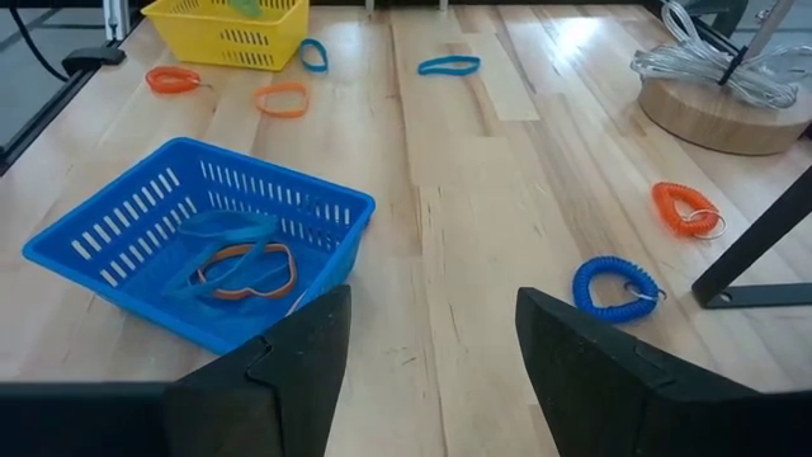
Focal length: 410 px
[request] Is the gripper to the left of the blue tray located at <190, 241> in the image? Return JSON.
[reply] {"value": false}
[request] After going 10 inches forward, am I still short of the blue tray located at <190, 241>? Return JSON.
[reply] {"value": false}
